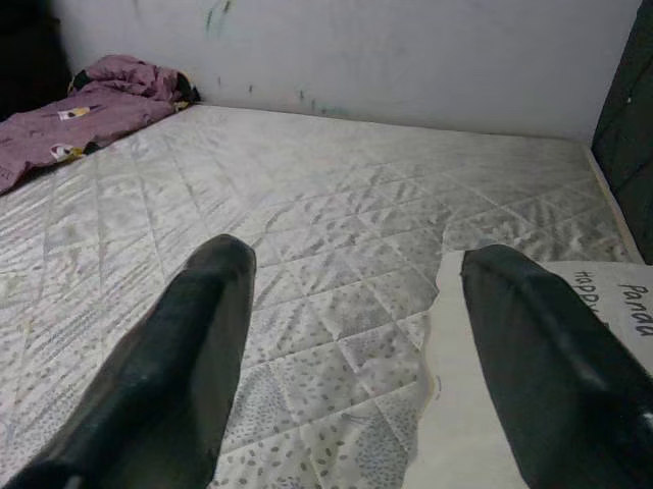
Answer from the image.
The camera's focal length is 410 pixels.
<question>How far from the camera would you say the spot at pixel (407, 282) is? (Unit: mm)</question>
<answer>651 mm</answer>
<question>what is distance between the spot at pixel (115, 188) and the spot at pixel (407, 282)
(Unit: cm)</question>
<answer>68.7 cm</answer>
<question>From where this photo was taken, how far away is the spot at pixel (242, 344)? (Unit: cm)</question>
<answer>9.5 cm</answer>
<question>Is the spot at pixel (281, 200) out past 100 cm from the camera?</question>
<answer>nope</answer>
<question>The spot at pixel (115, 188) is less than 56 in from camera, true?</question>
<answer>yep</answer>
